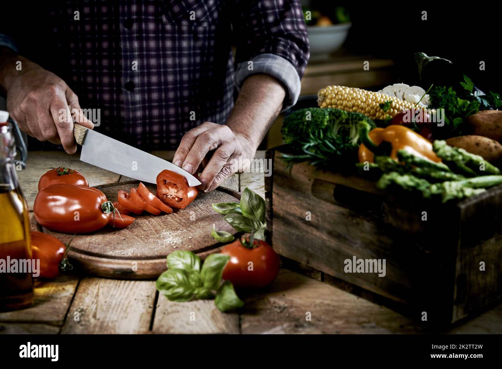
Prompt: Guess how far the broccoli floret at pixel <323, 123> is from the lens.
[A] 22.8 inches [B] 41.4 inches
Response: B

Prompt: distance camera the basil sprig at pixel <197, 280>
[A] 82.1 inches [B] 40.0 inches [C] 168.4 inches
Response: B

Prompt: Tell me which of the orange bell pepper at pixel <394, 141> and the corn cob at pixel <360, 101> sits nearer to the lens.
[A] the corn cob [B] the orange bell pepper
Response: B

Prompt: Is the surface at <89, 283> farther from the camera than the surface at <55, 33>, or is it the other way around?
[A] the surface at <89, 283> [B] the surface at <55, 33>
Response: B

